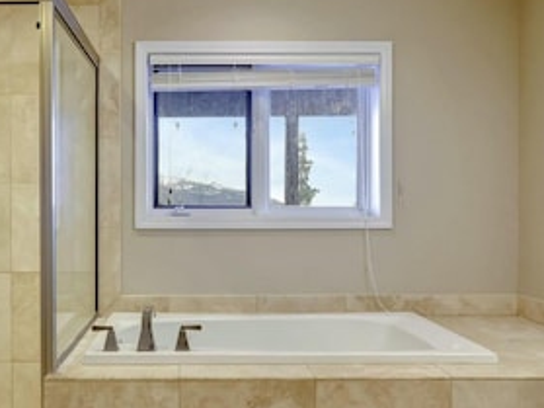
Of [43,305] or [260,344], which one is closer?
[43,305]

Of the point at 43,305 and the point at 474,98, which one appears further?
the point at 474,98

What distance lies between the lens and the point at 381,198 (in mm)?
3123

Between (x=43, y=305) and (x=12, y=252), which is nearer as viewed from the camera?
(x=43, y=305)

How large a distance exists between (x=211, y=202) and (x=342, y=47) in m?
0.99

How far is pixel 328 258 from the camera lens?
310 cm

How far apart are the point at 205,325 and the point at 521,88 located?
6.29ft

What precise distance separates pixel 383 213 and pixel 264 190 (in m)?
0.59

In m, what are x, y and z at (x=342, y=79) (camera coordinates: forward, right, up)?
(3.10, 0.33, 0.61)

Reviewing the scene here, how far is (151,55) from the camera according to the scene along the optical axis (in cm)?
295

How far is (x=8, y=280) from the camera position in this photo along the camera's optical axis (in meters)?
2.82

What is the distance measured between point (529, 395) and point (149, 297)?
5.43ft

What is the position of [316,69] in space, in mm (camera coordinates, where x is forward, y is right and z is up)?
(3096, 206, 661)

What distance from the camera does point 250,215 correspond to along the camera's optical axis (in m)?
3.07

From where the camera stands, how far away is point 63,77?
2186 mm

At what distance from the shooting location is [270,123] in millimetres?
3157

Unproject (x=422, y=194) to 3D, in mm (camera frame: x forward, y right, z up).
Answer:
(3155, 717, 48)

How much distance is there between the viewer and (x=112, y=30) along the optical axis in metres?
2.91

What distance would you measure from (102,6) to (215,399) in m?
1.94

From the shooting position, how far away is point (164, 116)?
10.1 feet
